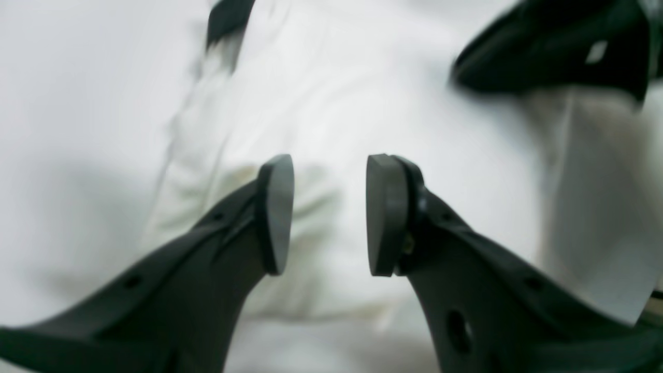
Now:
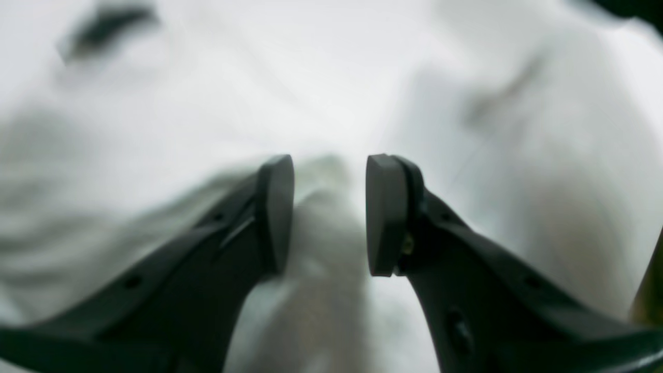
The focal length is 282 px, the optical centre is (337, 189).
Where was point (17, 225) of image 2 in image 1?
[196, 202]
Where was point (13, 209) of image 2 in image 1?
[191, 193]
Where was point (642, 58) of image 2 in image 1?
out of view
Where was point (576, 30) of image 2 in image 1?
out of view
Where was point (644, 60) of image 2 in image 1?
out of view
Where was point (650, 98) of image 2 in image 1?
out of view
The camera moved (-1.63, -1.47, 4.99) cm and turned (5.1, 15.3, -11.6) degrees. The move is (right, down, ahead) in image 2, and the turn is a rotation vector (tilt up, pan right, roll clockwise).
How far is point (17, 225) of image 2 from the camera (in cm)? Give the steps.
Same point in image 1: (196, 202)
Lens distortion: too large to triangulate
Depth ≈ 11.4 cm
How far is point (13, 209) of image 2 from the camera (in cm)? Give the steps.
Same point in image 1: (191, 193)
Lens distortion: too large to triangulate
Depth ≈ 11.4 cm
